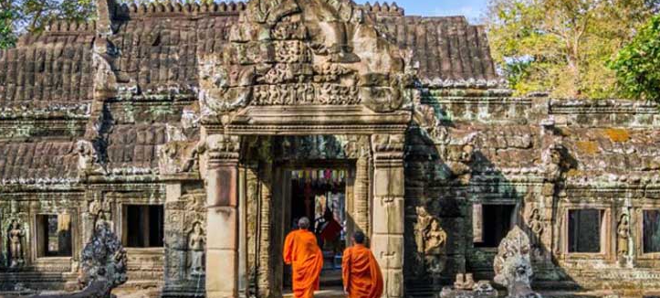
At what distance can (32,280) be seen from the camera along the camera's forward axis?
60.8 ft

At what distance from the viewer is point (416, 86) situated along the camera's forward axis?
19559 mm

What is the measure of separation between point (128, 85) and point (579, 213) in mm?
9715

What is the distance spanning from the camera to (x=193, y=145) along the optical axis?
569 inches

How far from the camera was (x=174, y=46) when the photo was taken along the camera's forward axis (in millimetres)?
21441

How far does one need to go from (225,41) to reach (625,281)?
31.2 feet

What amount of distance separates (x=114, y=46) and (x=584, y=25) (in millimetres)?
14205

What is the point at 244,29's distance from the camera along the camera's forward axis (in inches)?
522

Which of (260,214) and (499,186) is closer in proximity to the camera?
(260,214)

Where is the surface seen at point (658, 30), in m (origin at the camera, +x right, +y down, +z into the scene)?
(3.58, -1.29, 11.25)

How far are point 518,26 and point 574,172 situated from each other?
12.9 m

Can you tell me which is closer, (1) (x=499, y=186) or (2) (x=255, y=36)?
(2) (x=255, y=36)

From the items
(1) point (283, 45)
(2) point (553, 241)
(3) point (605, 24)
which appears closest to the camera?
(1) point (283, 45)

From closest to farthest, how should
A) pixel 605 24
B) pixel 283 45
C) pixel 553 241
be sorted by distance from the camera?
pixel 283 45, pixel 553 241, pixel 605 24

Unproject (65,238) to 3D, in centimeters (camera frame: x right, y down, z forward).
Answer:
(-530, 178, 2053)

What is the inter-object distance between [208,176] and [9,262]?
7.14 meters

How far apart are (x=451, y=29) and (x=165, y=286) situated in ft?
31.1

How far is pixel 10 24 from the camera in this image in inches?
1150

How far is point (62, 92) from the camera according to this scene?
21.0 metres

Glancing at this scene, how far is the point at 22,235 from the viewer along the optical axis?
61.7ft

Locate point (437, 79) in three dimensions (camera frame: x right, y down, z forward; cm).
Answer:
(207, -134, 1985)

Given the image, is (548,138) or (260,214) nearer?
(260,214)

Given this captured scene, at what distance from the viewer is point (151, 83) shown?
20.4 meters
